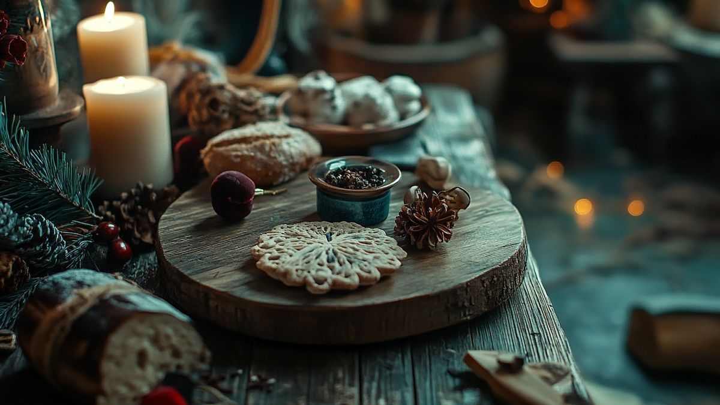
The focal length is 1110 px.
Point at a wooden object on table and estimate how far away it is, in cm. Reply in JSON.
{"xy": [350, 314], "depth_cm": 87.3}
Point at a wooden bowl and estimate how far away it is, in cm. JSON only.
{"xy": [352, 134], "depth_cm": 118.9}
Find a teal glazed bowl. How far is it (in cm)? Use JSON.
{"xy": [353, 198], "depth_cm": 99.0}
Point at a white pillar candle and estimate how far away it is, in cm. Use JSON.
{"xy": [129, 132], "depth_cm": 105.2}
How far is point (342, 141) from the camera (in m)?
1.202
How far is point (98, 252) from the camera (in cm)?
103.1
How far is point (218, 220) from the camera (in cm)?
101.2
